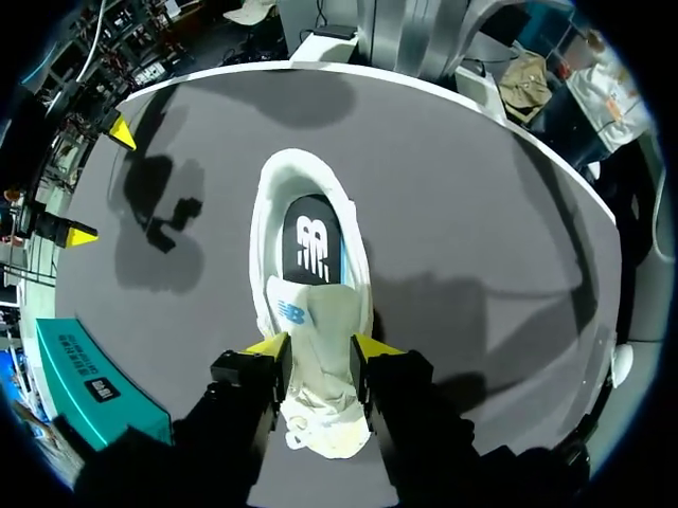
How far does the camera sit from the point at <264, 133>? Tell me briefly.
It's about 27.1 centimeters away.
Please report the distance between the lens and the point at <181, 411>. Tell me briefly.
Close to 21.3 centimeters.
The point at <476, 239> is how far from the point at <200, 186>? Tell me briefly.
Roughly 36.9 centimeters in a straight line.
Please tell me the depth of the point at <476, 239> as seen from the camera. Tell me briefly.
The camera is 23.7 centimeters from the point at <476, 239>.
